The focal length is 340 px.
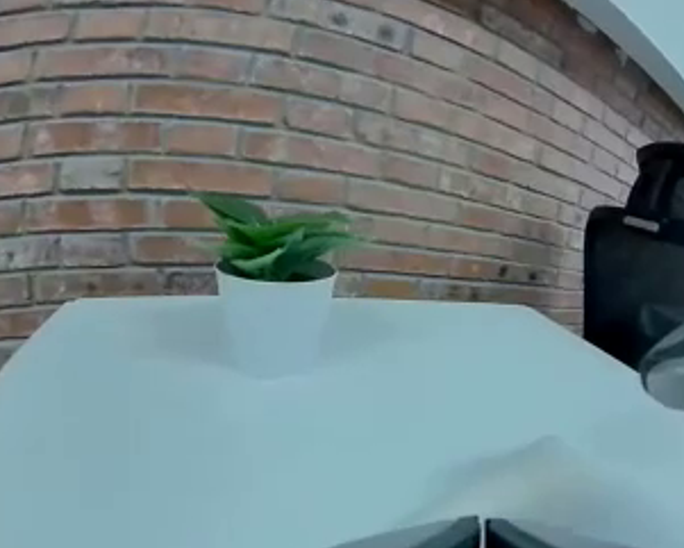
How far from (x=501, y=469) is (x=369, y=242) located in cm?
53.4

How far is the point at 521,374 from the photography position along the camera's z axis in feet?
1.21

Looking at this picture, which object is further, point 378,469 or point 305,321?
point 305,321

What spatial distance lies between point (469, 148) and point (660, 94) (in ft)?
2.45

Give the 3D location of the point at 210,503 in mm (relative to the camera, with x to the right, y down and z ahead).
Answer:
(-93, 134, 195)

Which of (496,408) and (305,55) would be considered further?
(305,55)

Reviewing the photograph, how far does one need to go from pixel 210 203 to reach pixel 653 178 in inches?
26.77

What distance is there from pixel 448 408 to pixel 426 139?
1.778ft

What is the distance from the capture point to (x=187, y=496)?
0.656 feet

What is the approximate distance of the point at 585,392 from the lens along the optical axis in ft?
1.08

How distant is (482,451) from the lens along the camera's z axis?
0.776ft

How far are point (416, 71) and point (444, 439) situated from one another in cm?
64.2

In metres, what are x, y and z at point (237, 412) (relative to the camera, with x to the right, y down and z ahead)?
(-0.092, 0.110, 0.285)

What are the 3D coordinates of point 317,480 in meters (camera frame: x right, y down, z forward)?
(-0.025, 0.136, 0.216)

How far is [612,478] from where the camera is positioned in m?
0.19

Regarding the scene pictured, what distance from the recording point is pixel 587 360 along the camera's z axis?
41.8cm

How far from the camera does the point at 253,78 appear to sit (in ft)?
1.91

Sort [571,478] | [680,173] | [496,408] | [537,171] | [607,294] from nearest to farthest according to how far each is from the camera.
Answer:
[571,478]
[496,408]
[680,173]
[607,294]
[537,171]

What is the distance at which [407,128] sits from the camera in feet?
2.15

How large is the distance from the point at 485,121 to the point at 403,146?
193 millimetres

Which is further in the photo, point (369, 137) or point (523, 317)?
point (369, 137)

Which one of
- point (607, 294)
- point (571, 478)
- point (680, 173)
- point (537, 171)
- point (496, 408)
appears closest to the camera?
point (571, 478)

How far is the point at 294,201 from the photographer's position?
2.135 ft
